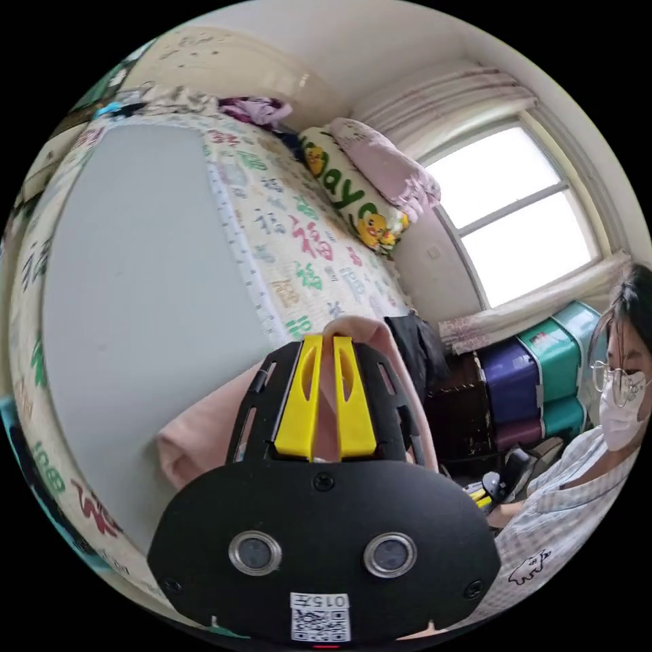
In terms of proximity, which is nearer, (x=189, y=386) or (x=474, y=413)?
(x=189, y=386)

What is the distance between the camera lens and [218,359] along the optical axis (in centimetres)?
28.5

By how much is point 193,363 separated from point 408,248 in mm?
1647

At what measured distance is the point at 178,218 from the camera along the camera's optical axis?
30.0 centimetres

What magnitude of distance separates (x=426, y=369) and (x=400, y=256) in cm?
106.1

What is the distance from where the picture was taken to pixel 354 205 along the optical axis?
918 millimetres

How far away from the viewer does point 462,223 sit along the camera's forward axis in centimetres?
121.5

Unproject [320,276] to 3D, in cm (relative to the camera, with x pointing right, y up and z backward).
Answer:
(-2.4, 19.0, -61.9)

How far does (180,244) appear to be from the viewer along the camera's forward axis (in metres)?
0.293

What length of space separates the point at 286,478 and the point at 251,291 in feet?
1.321

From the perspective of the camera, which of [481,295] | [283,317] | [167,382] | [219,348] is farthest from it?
[481,295]

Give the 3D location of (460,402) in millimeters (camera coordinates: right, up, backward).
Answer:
(785, -410, -935)

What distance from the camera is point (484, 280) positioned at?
4.156 feet

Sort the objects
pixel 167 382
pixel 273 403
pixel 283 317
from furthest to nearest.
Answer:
1. pixel 283 317
2. pixel 167 382
3. pixel 273 403

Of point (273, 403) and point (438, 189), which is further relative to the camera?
point (438, 189)

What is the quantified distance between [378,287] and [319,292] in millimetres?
544

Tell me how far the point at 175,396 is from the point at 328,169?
128.2 centimetres

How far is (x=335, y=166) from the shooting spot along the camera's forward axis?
0.869 meters

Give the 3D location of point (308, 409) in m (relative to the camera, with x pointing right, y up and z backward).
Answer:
(-0.008, -0.032, -0.075)

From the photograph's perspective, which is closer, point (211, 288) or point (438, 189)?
point (211, 288)

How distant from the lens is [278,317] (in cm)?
42.7

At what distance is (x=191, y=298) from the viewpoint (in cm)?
27.9

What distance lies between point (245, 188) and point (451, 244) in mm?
1456
